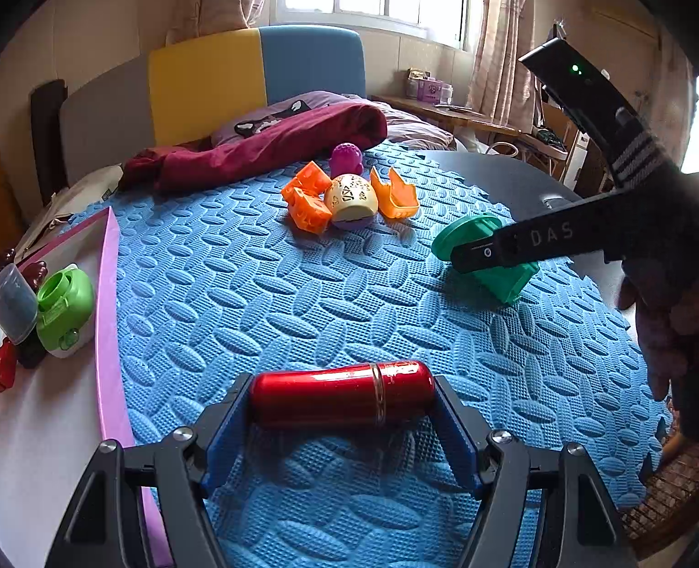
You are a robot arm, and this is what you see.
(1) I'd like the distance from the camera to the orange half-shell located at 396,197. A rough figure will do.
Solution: Roughly 0.22 metres.
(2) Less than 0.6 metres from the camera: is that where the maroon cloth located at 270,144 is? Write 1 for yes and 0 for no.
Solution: 1
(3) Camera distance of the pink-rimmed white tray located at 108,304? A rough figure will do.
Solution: Roughly 0.13 metres.
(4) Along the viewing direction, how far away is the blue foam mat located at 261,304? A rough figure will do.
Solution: Roughly 0.16 metres.
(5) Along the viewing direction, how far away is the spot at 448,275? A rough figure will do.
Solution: Roughly 0.19 metres.
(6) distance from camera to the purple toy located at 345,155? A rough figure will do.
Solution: Roughly 0.25 metres.
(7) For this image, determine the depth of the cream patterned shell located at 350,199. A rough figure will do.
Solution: Roughly 0.20 metres.
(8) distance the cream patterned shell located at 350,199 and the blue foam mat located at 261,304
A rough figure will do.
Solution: Roughly 0.10 metres.
